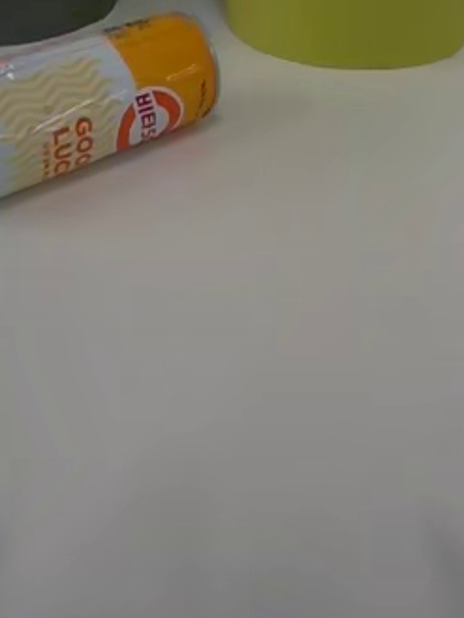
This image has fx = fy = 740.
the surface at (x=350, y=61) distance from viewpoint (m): 0.40
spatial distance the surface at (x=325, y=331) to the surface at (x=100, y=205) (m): 0.11
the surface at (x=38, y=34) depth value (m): 0.43
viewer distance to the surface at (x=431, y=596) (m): 0.19
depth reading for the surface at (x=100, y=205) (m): 0.31
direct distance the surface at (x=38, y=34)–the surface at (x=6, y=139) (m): 0.19
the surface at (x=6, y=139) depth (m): 0.28
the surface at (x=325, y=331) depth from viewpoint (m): 0.25
